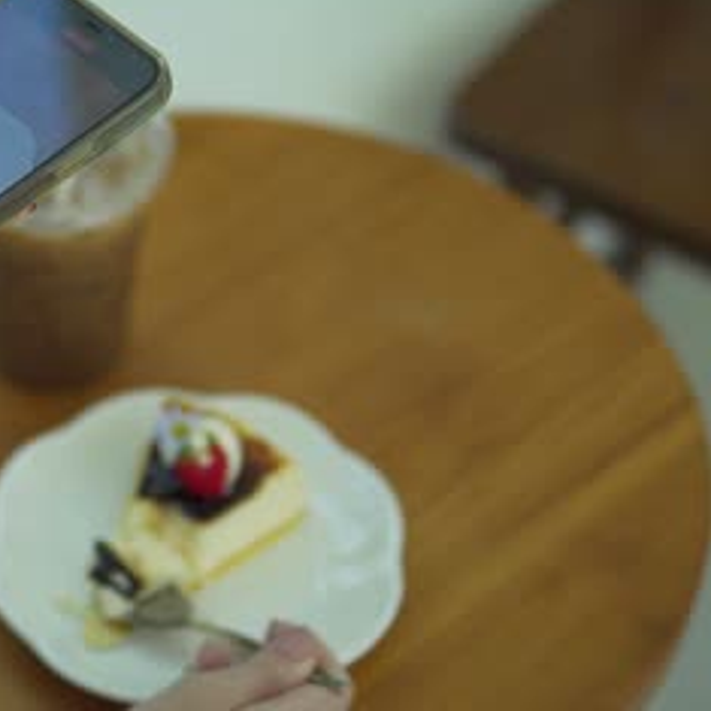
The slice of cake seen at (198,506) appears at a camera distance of 1078 mm.
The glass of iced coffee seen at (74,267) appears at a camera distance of 1103 mm.
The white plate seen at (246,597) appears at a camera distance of 1073 mm.
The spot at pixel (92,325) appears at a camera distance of 1132 mm.
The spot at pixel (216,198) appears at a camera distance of 1261 mm.
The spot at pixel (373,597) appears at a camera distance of 1062 mm.
